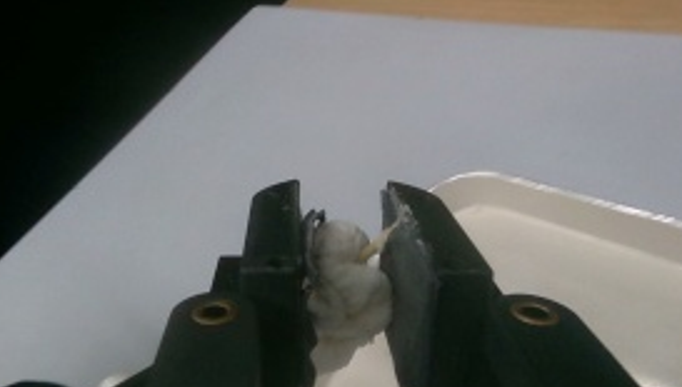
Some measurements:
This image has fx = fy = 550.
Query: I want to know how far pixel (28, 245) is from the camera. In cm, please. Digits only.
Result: 42.5
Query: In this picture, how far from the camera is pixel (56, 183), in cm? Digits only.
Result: 61.2
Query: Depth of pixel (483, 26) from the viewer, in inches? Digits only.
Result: 14.8
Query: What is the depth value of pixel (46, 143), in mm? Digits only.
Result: 598
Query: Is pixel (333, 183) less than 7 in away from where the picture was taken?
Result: No
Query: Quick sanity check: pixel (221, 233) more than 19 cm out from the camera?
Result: Yes
